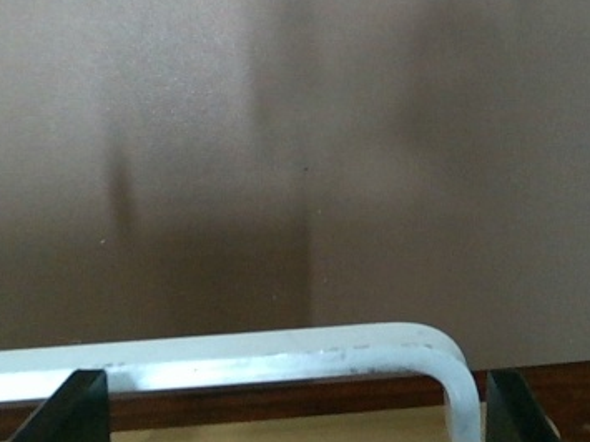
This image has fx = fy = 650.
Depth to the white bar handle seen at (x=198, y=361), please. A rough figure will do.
Approx. 6 inches.

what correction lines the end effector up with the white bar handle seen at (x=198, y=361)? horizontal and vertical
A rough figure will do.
1 inch left, 0 inches up.

